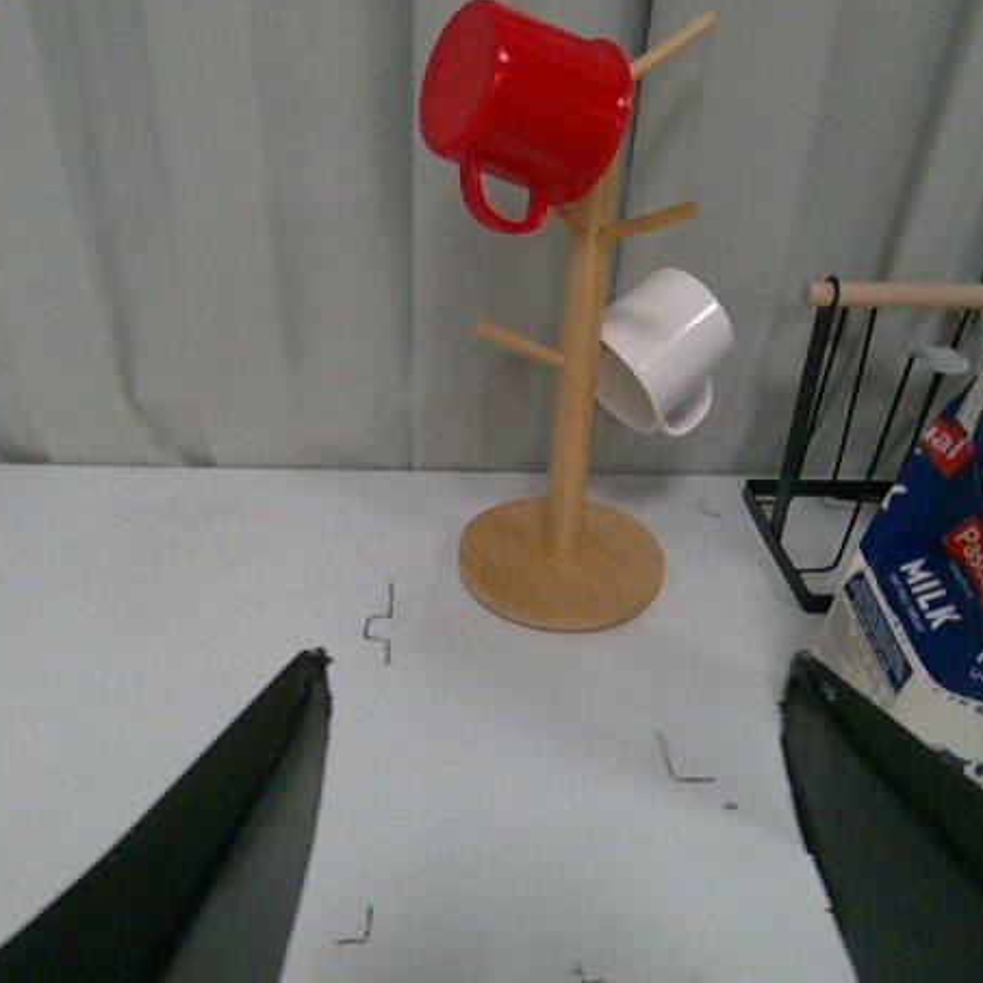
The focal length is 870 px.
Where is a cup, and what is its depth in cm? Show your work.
Position in the image: (665, 333)
Opposite edges: (633, 429), (688, 274)
Apparent size = √((688 − 633)² + (429 − 274)²) = 164 px
Physical size ≈ 9.2 cm
Distance from the camera = focal length × physical size / apparent size = 870 × 9.2 / 164 = 48.8 cm
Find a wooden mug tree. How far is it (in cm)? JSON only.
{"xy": [558, 560], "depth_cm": 52.1}
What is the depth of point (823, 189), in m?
0.51
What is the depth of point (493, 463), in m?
0.63
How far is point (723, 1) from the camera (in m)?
0.44
